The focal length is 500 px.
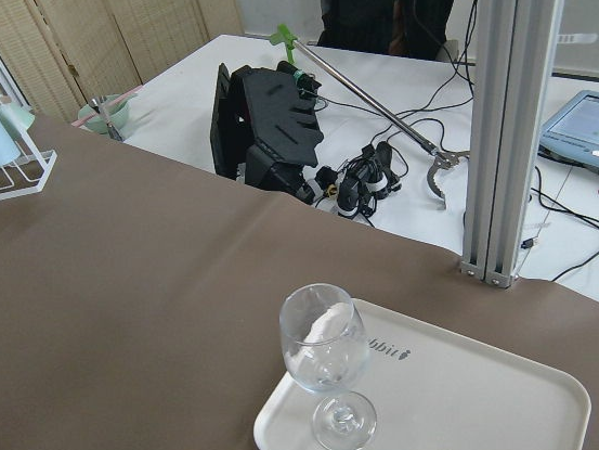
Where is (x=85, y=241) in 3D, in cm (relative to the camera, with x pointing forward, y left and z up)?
(86.0, 36.6, -2.8)

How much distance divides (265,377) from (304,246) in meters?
0.218

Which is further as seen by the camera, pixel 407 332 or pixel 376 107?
pixel 376 107

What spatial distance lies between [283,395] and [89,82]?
1.633m

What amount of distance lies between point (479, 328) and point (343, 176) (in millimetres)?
442

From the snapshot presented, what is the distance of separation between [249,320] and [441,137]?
2.042ft

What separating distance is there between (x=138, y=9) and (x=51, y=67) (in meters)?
0.534

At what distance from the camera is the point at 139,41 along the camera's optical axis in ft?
6.946

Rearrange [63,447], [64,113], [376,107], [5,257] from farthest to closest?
[64,113]
[376,107]
[5,257]
[63,447]

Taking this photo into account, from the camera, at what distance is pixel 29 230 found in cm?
91.4

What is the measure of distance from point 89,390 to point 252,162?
46.1 cm

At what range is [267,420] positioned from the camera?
1.834ft

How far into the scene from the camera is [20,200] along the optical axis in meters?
0.992

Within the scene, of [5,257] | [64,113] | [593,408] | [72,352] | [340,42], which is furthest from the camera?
[64,113]

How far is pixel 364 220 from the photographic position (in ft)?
3.011

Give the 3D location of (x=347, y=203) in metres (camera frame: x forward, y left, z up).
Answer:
(0.858, -0.082, 0.037)

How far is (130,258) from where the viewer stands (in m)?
0.806

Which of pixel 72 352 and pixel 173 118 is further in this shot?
pixel 173 118

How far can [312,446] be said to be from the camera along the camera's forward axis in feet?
1.741

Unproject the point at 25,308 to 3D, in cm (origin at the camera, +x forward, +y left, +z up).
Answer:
(76.9, 41.8, -12.7)

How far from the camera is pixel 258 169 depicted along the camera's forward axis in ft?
3.000

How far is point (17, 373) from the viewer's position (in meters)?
0.678

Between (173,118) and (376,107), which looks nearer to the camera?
(376,107)
